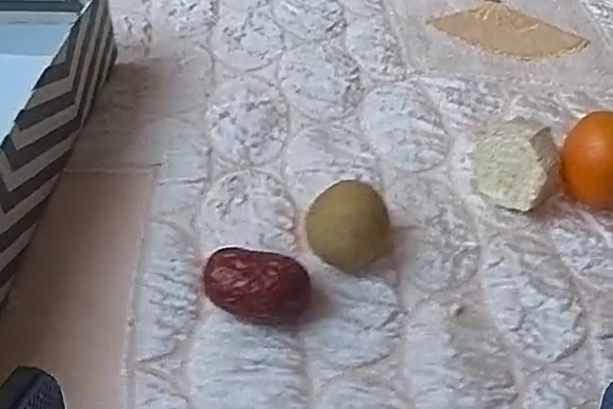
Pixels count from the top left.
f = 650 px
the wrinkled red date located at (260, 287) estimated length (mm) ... 28
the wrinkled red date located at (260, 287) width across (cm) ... 2
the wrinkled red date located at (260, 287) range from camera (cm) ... 16
